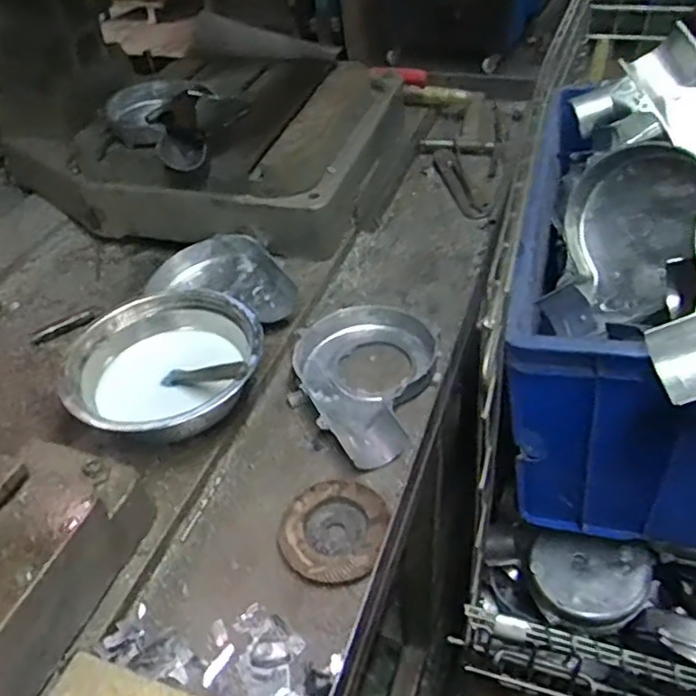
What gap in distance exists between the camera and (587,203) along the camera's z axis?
65.2 centimetres

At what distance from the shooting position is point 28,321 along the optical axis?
815 mm

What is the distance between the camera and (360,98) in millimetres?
1021

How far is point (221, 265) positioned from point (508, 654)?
1.944 ft

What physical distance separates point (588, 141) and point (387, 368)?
43.2 centimetres

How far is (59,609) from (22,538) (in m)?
0.057

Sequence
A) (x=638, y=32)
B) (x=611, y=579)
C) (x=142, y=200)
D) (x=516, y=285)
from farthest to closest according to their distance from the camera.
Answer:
(x=638, y=32) > (x=142, y=200) > (x=611, y=579) > (x=516, y=285)

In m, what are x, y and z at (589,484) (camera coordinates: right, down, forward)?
(0.254, 0.144, 0.681)

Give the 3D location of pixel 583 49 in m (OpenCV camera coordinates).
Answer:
(0.453, -0.575, 1.245)

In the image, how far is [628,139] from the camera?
819 millimetres

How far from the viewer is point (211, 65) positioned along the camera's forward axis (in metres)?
1.006

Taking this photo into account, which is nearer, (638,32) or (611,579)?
(611,579)

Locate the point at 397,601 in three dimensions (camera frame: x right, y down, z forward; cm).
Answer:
(7.9, 40.6, 103.8)

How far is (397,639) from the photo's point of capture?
41.16 inches

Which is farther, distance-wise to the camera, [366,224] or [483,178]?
[483,178]

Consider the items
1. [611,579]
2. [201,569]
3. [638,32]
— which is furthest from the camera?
[638,32]

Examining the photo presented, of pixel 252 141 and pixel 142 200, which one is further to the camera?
pixel 252 141

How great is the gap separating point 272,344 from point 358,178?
306 mm

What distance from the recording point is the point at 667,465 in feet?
2.038

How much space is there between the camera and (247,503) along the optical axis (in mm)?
591

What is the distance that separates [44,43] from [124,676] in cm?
81.7

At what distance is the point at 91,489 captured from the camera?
1.652 ft

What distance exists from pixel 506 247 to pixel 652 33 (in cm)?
92.6
